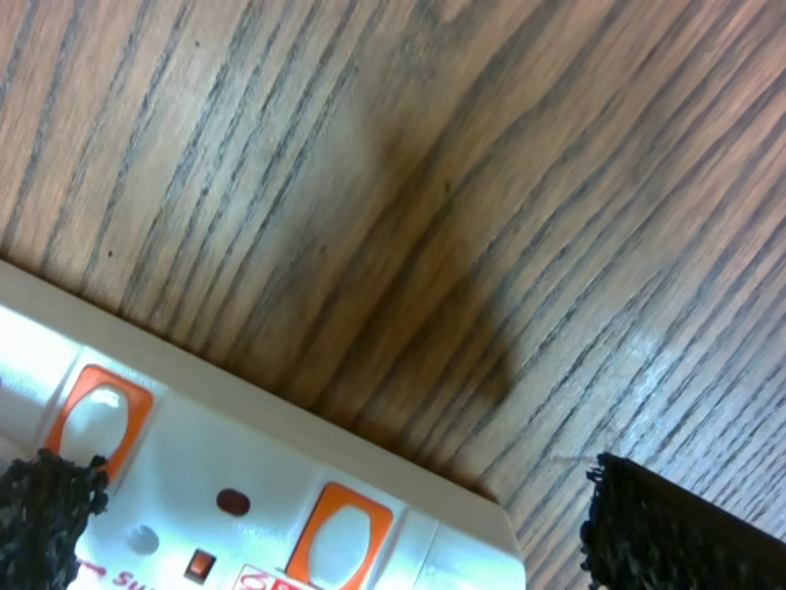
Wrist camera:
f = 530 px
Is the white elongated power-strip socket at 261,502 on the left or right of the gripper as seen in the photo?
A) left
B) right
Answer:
A
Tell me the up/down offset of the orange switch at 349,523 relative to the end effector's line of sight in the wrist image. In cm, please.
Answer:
1.5 cm down
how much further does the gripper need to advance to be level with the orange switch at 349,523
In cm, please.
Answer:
0.6 cm
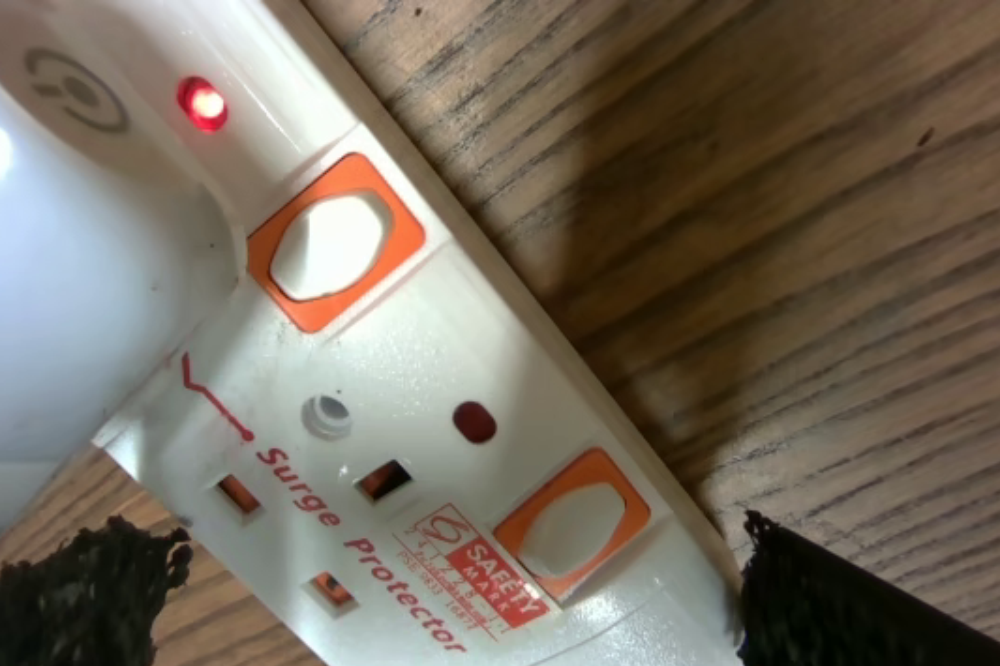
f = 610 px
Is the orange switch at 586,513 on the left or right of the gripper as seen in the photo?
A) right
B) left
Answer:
A
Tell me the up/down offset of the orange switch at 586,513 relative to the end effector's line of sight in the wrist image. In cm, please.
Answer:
0.9 cm up
